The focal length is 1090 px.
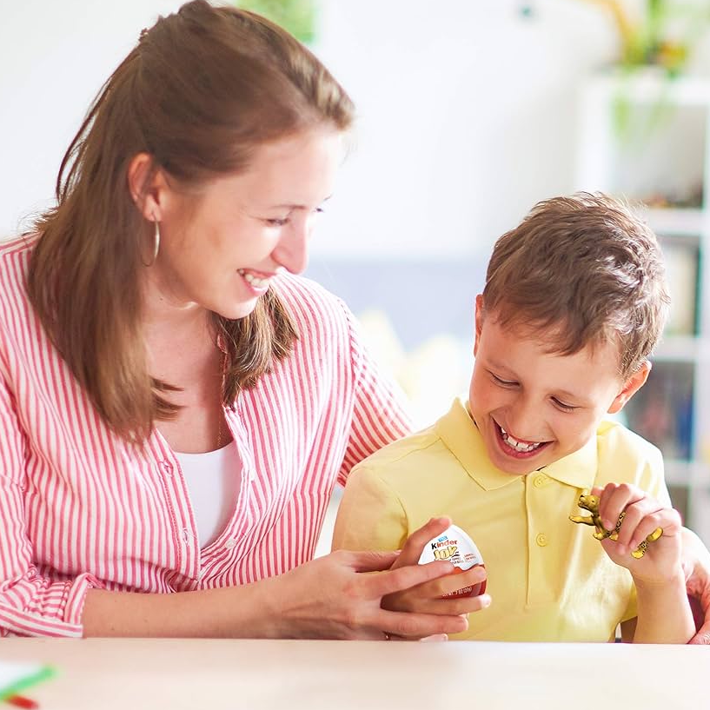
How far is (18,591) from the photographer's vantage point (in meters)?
1.15

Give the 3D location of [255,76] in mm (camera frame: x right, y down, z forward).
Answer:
(-103, -291, 1138)

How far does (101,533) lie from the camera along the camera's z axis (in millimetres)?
1248

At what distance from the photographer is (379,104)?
4256 millimetres

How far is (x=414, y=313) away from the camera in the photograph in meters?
4.26

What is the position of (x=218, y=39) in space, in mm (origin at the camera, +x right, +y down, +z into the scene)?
(-144, -333, 1150)

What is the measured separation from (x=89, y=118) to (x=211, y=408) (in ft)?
1.25

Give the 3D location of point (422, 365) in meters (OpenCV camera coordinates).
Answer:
(0.24, 0.04, 3.86)

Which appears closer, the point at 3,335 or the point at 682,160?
the point at 3,335

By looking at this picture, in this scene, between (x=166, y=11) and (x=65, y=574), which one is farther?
(x=166, y=11)

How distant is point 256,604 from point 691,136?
11.3 feet

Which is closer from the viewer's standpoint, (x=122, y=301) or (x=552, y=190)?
(x=122, y=301)

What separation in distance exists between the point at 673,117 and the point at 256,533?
324 cm

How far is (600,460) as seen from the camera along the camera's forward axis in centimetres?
136

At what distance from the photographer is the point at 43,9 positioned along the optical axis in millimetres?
4249

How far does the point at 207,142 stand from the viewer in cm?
113

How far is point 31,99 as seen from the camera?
4.29 metres

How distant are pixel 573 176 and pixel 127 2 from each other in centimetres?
186

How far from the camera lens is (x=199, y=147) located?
1132 millimetres

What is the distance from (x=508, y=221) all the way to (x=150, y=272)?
3.16 metres

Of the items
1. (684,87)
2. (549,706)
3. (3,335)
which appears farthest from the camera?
(684,87)

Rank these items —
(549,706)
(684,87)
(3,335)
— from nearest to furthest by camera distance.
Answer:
1. (549,706)
2. (3,335)
3. (684,87)

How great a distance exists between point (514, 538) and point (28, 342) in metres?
0.61
